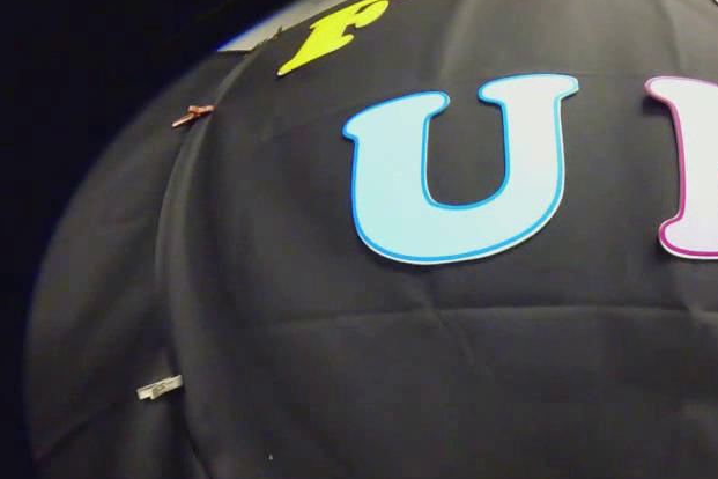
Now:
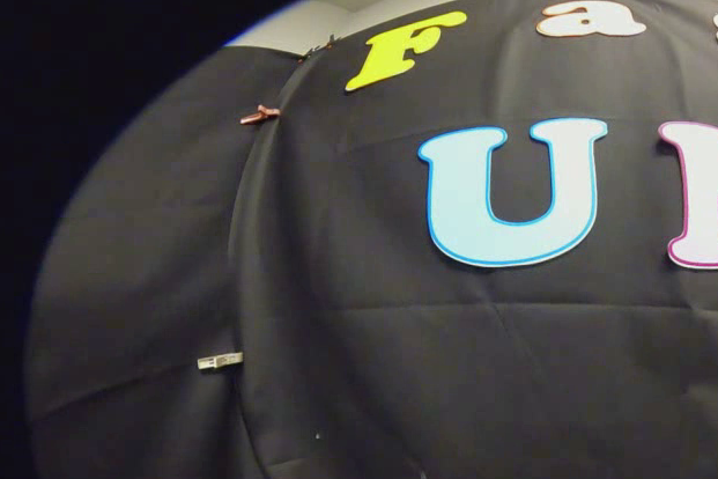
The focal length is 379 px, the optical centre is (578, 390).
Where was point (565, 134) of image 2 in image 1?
[524, 93]
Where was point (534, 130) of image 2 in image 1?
[484, 90]
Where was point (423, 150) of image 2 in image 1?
[348, 127]
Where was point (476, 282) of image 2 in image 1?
[415, 285]
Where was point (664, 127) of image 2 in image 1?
[652, 82]
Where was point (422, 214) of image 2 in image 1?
[347, 204]
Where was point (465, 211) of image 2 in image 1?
[397, 195]
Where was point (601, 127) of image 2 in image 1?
[571, 84]
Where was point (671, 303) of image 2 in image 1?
[662, 303]
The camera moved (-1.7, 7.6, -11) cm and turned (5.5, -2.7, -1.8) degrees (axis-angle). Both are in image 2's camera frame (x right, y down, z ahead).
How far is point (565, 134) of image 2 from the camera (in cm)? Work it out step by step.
Match in image 1: (524, 93)
Lens distortion: too large to triangulate
Depth by eye ≈ 46.8 cm
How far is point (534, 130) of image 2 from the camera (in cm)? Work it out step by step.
Match in image 1: (484, 90)
Lens distortion: too large to triangulate
Depth by eye ≈ 46.6 cm
